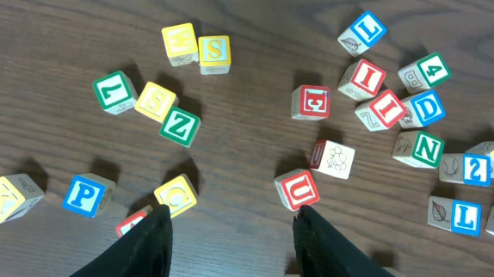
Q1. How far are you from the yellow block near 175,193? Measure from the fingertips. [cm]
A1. 16.9

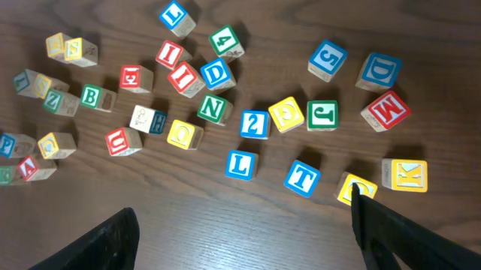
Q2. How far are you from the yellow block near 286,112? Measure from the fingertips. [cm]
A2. 18.9

